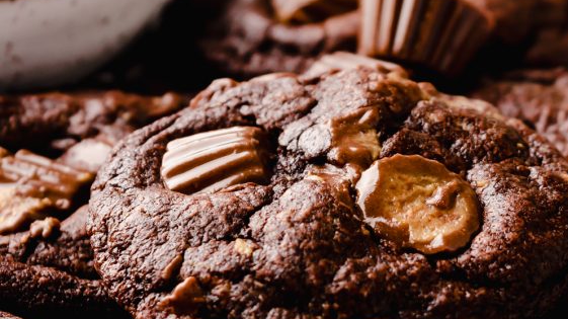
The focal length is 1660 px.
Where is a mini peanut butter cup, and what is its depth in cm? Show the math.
Position in the image: (419, 24)
Edge pixels: (361, 2), (481, 48)
Size in pixels = sqrt((481 - 361)^2 + (48 - 2)^2) = 129 px
True size ≈ 2.5 cm
Distance = focal length * true size / size in pixels = 1660 * 2.5 / 129 = 32.2 cm
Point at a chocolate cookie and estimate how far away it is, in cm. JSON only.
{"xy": [336, 224], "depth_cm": 27.5}
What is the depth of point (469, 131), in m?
0.294
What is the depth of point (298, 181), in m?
0.287
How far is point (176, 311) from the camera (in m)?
0.273
